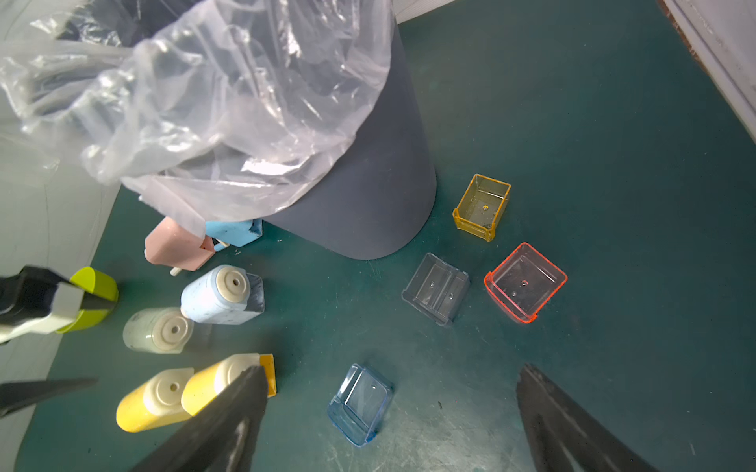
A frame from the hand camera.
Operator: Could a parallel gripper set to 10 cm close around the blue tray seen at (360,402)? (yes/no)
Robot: Yes
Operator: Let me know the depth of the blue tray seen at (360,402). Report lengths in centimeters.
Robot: Approx. 30.3 cm
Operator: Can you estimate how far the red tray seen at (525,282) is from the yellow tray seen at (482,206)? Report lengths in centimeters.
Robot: Approx. 9.3 cm
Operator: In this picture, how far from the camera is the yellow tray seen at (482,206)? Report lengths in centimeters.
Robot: Approx. 32.0 cm
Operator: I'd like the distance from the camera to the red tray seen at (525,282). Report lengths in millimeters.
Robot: Approx. 284 mm
